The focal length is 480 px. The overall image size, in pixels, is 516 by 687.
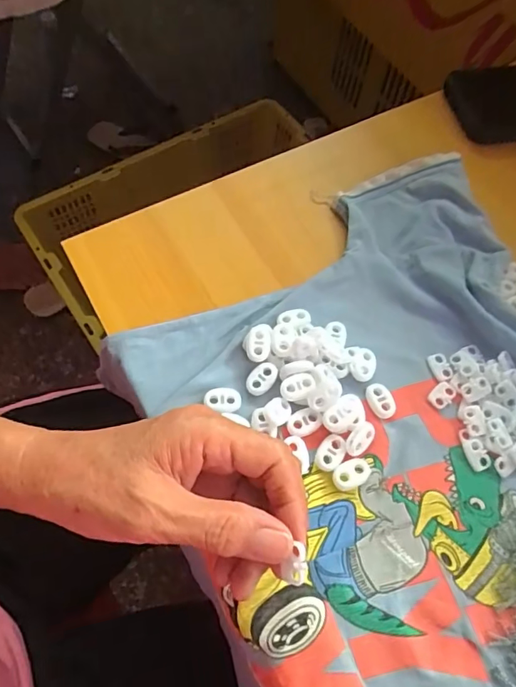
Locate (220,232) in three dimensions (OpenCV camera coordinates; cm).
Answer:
(-2.9, -8.6, 37.1)

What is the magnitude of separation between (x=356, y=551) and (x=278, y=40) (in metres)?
1.221

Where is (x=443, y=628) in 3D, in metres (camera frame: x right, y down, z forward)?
(0.098, 0.150, 0.252)

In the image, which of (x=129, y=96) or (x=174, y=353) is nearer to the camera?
(x=174, y=353)

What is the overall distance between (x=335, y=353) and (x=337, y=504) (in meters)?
0.091

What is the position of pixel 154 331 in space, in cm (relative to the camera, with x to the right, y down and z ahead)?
(-6.7, -0.8, 31.3)

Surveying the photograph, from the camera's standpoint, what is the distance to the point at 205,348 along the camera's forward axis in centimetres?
31.1

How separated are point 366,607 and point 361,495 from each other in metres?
0.057

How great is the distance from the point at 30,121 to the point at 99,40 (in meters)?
0.258

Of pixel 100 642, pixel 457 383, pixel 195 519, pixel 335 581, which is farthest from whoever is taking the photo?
pixel 100 642

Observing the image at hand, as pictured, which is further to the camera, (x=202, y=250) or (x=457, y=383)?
(x=202, y=250)

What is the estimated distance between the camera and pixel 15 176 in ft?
3.429

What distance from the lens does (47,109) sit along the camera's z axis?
111.7 cm

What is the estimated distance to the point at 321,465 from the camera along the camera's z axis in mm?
282

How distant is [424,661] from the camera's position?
0.245m

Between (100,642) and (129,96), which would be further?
(129,96)

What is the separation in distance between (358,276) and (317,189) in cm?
8.2

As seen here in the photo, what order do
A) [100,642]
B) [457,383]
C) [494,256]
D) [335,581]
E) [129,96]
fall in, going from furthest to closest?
[129,96]
[100,642]
[494,256]
[457,383]
[335,581]

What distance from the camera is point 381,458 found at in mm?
287

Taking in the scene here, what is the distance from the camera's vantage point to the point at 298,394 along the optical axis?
291 mm

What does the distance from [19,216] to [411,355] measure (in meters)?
0.613

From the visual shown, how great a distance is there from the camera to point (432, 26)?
2.253 ft

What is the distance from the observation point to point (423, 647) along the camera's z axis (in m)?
0.248
